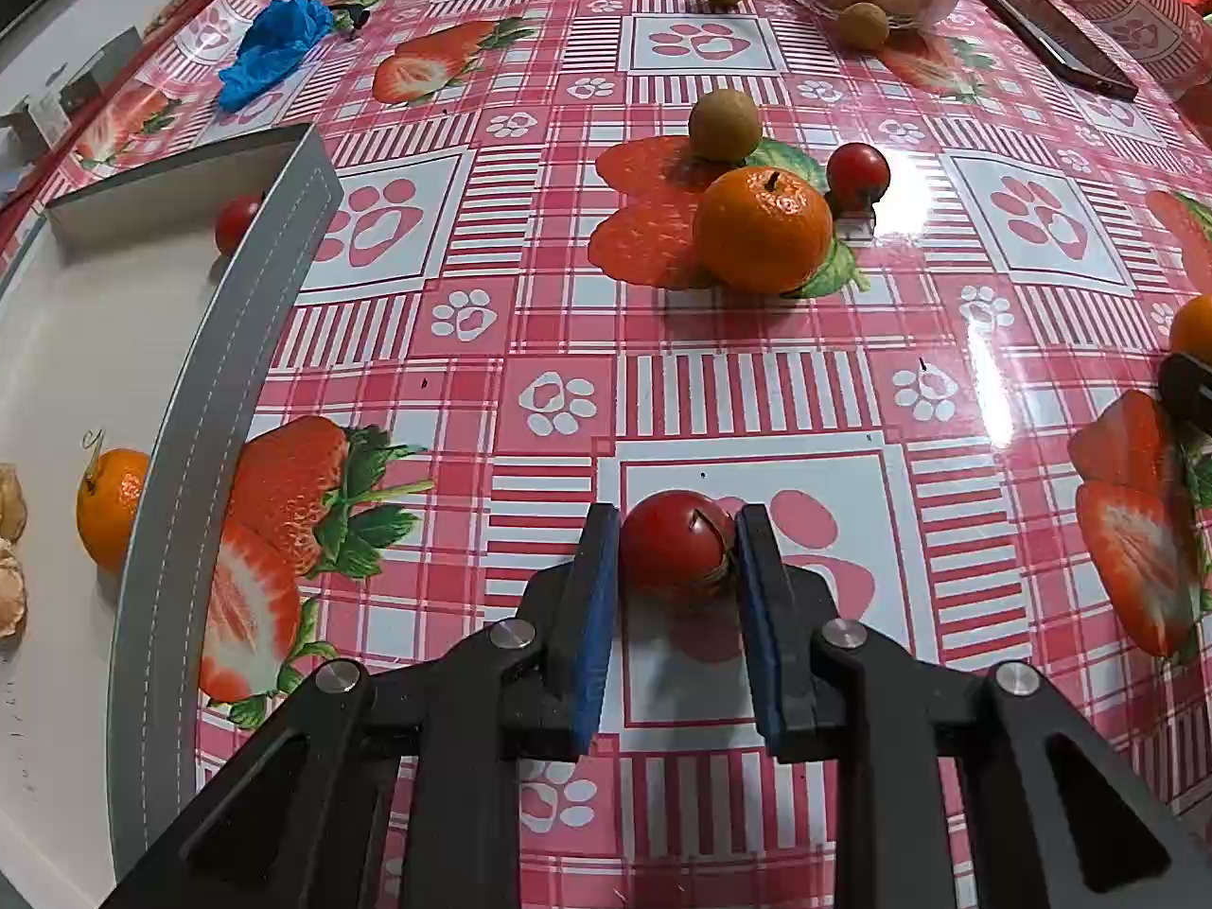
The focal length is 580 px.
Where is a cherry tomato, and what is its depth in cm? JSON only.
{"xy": [239, 213], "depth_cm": 15.9}
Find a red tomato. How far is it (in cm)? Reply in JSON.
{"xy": [676, 537], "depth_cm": 10.7}
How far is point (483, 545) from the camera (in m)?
0.125
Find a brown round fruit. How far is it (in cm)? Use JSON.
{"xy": [723, 119], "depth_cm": 17.9}
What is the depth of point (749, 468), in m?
0.137
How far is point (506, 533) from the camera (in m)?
0.127
